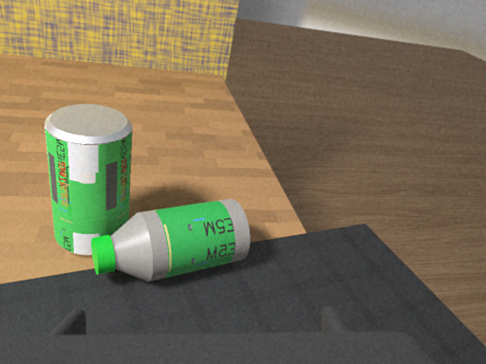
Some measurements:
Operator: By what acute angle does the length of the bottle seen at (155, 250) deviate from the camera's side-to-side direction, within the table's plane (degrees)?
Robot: 27 deg.
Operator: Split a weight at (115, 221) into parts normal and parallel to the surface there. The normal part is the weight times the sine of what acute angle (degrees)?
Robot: 0 deg.
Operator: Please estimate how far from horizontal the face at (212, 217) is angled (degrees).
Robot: 17 deg.
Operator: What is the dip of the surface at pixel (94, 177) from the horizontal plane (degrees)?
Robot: 90 deg.
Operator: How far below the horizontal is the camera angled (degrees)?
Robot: 32 deg.
